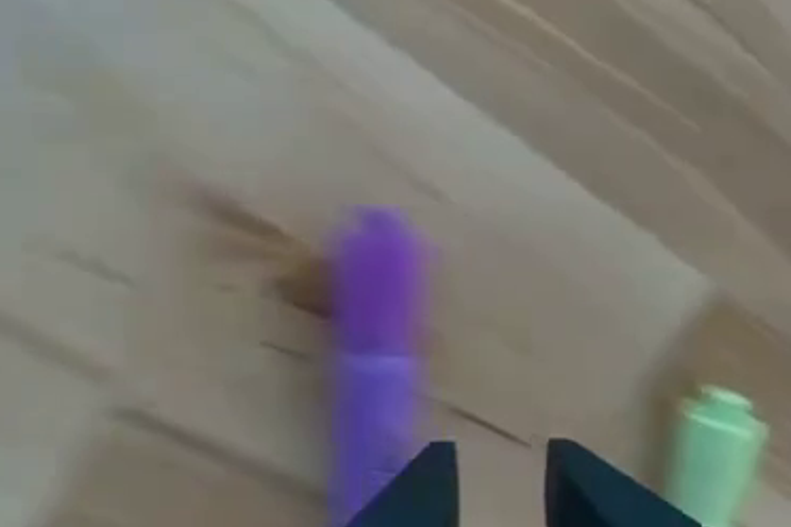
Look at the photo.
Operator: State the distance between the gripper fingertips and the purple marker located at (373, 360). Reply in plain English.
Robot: 5 cm.
